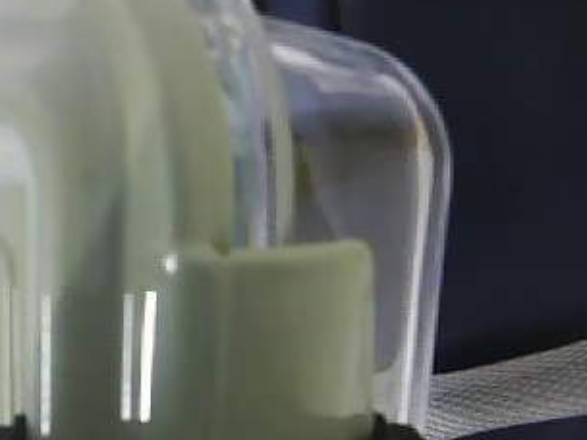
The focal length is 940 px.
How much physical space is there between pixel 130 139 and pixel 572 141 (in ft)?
0.435

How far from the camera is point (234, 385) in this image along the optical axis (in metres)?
0.094

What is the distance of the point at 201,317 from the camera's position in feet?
0.302

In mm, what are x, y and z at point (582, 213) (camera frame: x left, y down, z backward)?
(-61, -1, -209)

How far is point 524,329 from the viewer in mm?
212

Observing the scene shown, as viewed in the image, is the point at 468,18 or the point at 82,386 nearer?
the point at 82,386

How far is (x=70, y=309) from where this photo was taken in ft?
0.316

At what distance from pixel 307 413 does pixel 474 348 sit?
0.120 metres

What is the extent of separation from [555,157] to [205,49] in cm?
12.2

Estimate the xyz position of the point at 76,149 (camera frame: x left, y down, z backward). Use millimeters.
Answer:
(22, -7, -96)

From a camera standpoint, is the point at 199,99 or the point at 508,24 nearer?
the point at 199,99

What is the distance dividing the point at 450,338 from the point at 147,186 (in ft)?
0.427

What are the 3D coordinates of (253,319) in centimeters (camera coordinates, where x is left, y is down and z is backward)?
(0.4, 1.0, -9.3)

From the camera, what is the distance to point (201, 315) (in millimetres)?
92

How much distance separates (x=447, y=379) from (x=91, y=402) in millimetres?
128

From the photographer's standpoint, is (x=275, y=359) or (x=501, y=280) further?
(x=501, y=280)

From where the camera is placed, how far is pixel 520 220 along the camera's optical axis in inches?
8.13

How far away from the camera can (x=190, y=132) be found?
0.095 m

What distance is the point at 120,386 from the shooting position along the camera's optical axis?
95 mm

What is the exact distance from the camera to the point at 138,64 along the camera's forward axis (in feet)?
0.317
